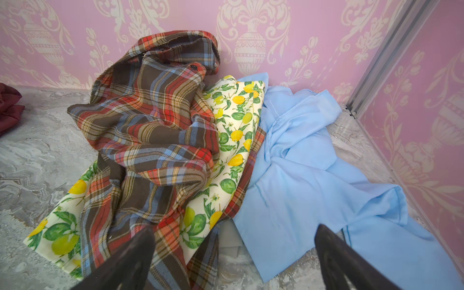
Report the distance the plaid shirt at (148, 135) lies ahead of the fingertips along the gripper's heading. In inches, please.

Still 5 inches.

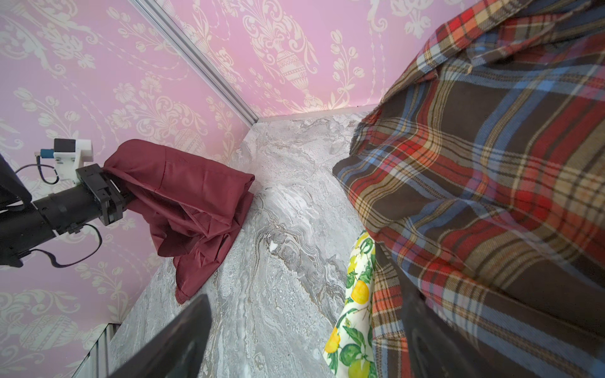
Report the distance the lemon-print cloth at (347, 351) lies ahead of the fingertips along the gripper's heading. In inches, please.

Still 2 inches.

